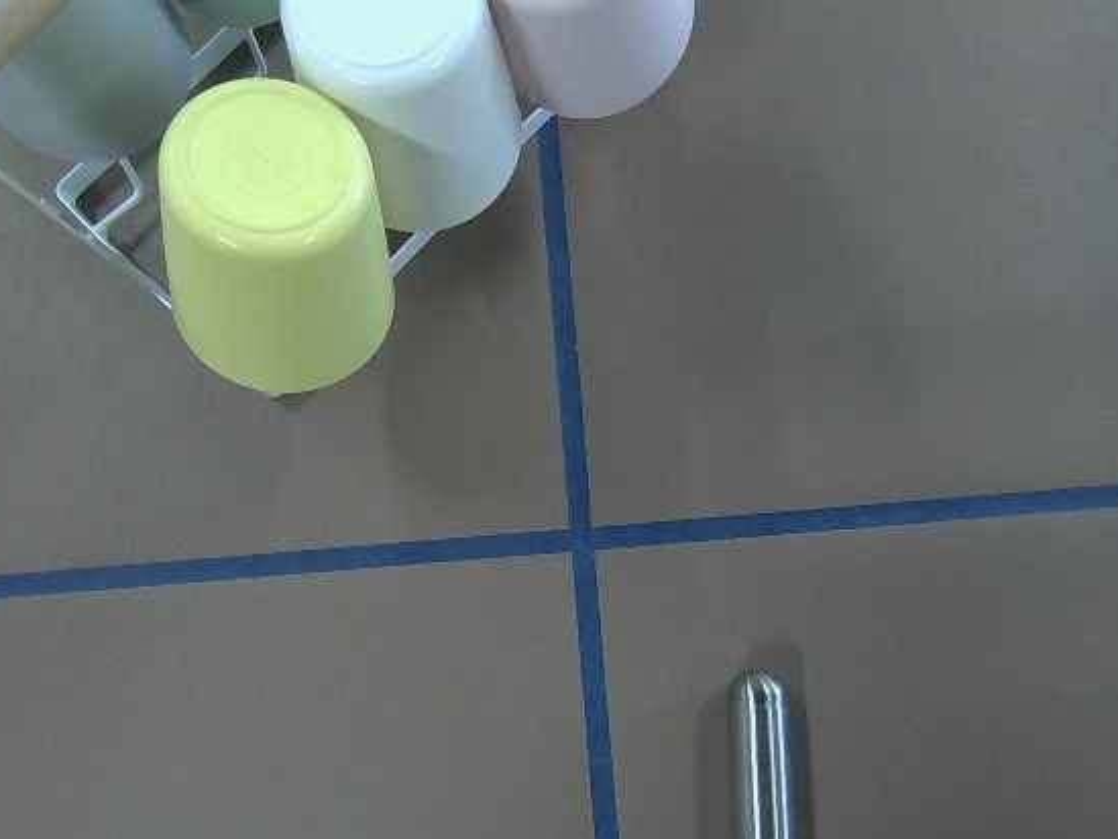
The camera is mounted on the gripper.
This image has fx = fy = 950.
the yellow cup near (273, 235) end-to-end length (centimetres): 9.7
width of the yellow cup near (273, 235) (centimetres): 6.2
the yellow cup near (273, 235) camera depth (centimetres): 25.7
